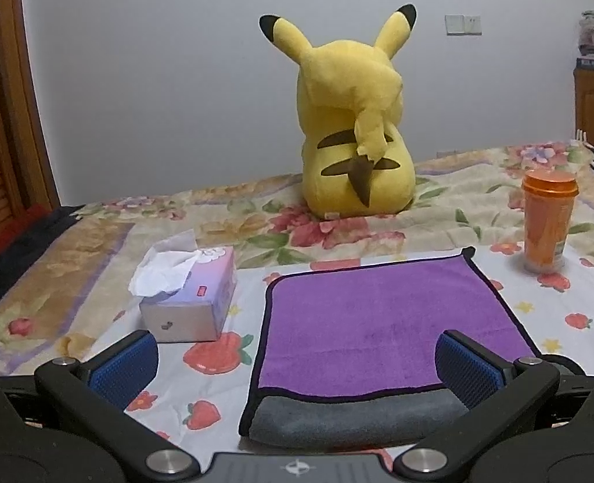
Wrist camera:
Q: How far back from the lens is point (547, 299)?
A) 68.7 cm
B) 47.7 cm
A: B
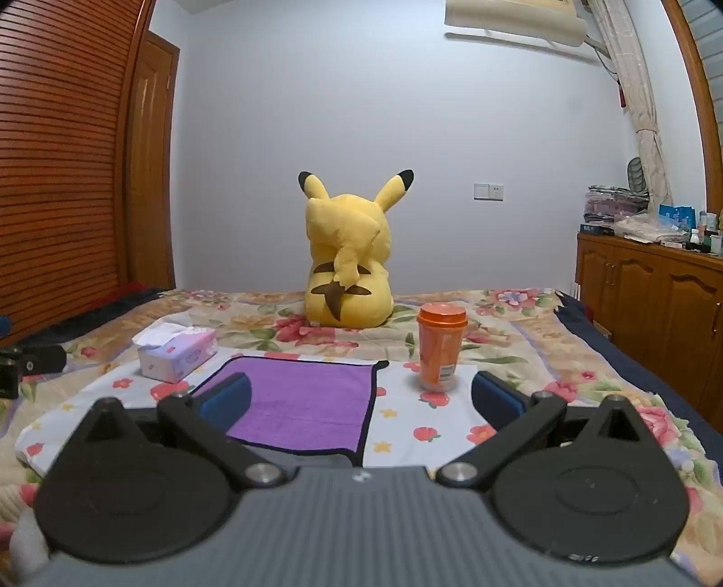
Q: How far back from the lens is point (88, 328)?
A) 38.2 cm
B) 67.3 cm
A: B
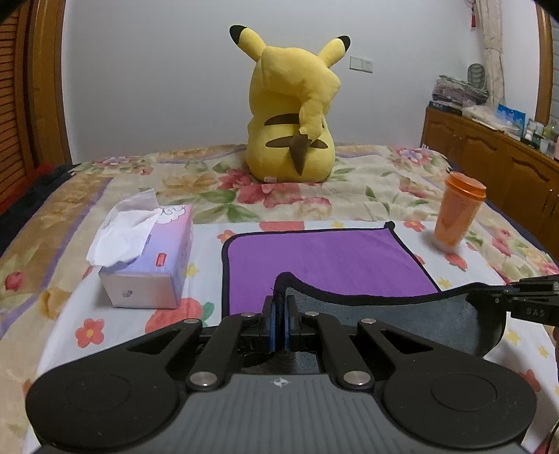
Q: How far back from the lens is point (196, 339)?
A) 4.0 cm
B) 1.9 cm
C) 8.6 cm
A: C
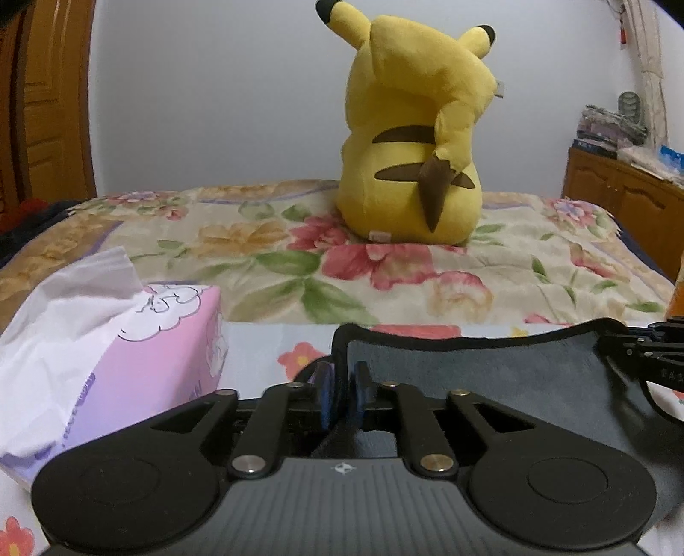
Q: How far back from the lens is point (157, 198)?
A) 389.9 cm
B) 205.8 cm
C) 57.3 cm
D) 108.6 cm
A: C
